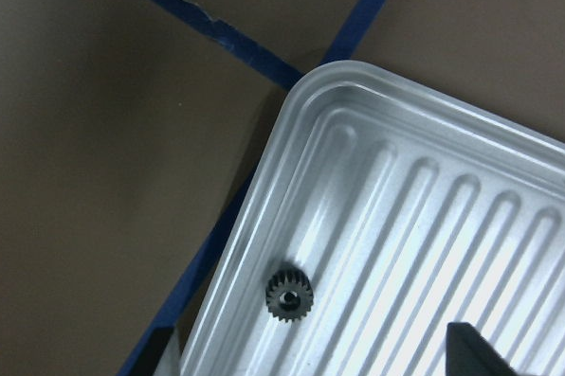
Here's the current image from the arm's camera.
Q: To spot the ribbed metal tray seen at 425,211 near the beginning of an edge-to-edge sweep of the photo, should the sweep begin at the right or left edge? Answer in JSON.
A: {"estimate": "right"}
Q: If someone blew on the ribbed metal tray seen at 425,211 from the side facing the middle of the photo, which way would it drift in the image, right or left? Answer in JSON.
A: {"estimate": "right"}
